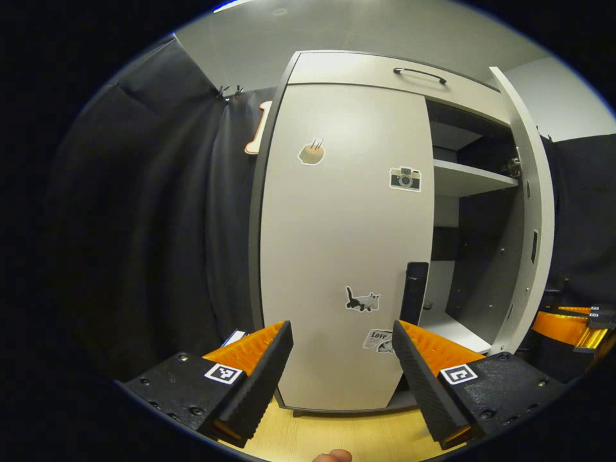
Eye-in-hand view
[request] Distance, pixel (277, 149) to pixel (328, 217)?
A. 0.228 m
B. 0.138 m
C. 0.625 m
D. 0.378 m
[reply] B.
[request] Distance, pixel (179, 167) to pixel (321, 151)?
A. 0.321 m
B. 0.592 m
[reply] B.
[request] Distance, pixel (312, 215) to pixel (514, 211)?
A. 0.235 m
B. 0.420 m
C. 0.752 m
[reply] B.
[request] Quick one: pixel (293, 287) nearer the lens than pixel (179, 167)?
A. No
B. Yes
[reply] B.
